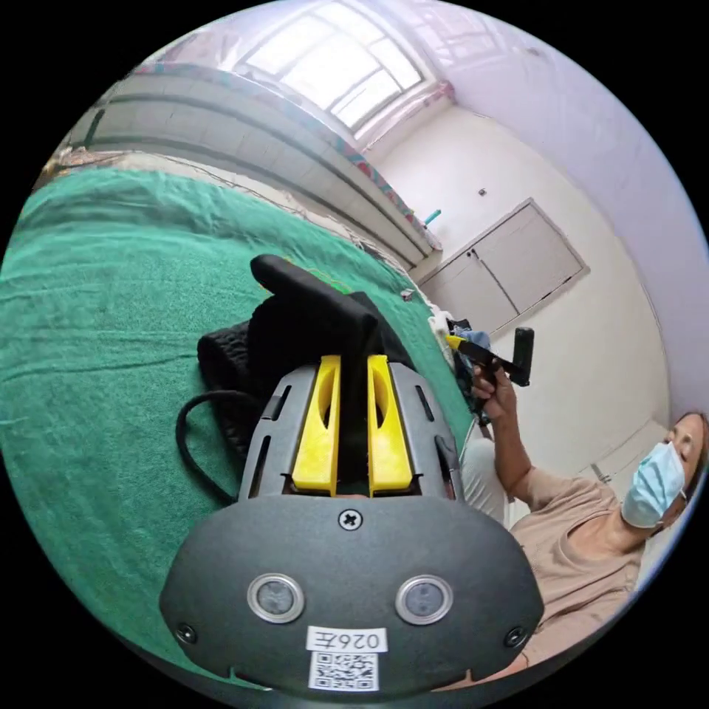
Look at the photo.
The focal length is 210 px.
1. Along the viewing direction, how far away is the surface at (201, 409)? Measure in meters.
0.16
2. How far off is the surface at (283, 436) from the surface at (528, 427)? Measure in meters.
3.24
3. Please compare the surface at (283, 436) and the surface at (389, 202) and say which is nearer to the camera.
surface at (283, 436)
4. Estimate the camera's range to the surface at (492, 252). Measure in meters.
2.17
5. How far from the camera would you say the surface at (387, 464) is? Measure in meters.
0.07
6. Please tell me the depth of the surface at (455, 281) as seen from the camera. Measure in meters.
2.52
7. From the surface at (389, 202), how far is the surface at (201, 409)? Measure in meters.
2.10
